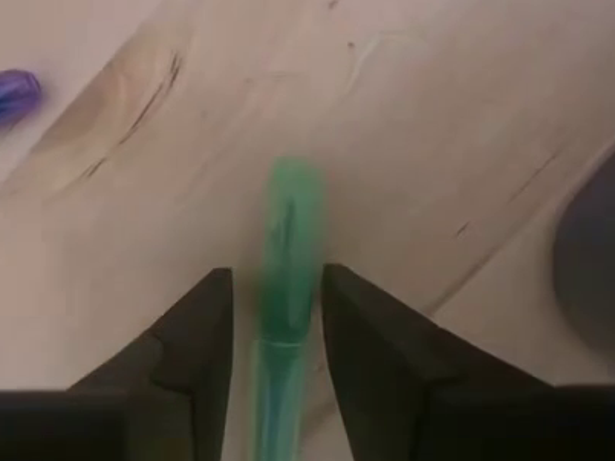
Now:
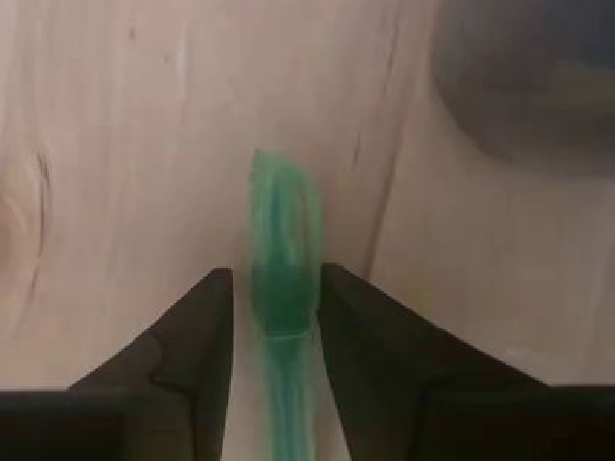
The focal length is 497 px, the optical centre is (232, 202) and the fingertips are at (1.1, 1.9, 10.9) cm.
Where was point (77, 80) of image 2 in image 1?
[255, 12]
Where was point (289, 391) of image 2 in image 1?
[277, 401]
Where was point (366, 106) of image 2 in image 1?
[489, 204]
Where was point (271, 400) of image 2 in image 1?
[259, 407]
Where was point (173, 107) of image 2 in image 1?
[331, 93]
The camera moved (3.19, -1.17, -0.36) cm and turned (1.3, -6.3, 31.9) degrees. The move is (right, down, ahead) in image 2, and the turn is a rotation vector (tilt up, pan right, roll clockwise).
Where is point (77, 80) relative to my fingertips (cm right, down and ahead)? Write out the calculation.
Match in image 1: (255, 12)
Lens distortion: small
With the camera's turn undone = (255, 12) rotated by (-1.3, 6.3, -31.9) degrees = (206, 26)
Parallax in x = 206 - 77 = 129 px
Pixels from centre = 206 - 232 = -26 px
Depth = (focal length × move right - pixels from centre × move ahead) / parallax = (497 × 3.19 - (-26) × (-0.36)) / 129 = (1585.43 - 9.36) / 129 = 1576.07 / 129 = 12.2 cm
Right of the camera = (x - centre x) × depth / focal length = (77 - 232) × 12.2 / 497 = -3.8 cm
Down from the camera = (y - centre y) × depth / focal length = (80 - 202) × 12.2 / 497 = -3.0 cm
From the fingertips = (right, down, depth) - fingertips = (-3.8, -3.0, 12.2) - (1.1, 1.9, 10.9) = (-4.9, -4.9, 1.3) cm
Between the fingers? no
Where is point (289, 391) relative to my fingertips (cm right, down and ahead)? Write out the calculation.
Match in image 1: (277, 401)
Lens distortion: small
With the camera's turn undone = (277, 401) rotated by (-1.3, 6.3, -31.9) degrees = (437, 348)
Parallax in x = 437 - 289 = 148 px
Pixels from centre = 437 - 232 = 205 px
Depth = (focal length × move right - pixels from centre × move ahead) / parallax = (497 × 3.19 - 205 × (-0.36)) / 148 = (1585.43 - (-73.8)) / 148 = 1659.23 / 148 = 11.2 cm
Right of the camera = (x - centre x) × depth / focal length = (289 - 232) × 11.2 / 497 = 1.3 cm
Down from the camera = (y - centre y) × depth / focal length = (391 - 202) × 11.2 / 497 = 4.3 cm
From the fingertips = (right, down, depth) - fingertips = (1.3, 4.3, 11.2) - (1.1, 1.9, 10.9) = (0.2, 2.4, 0.3) cm
Between the fingers? no
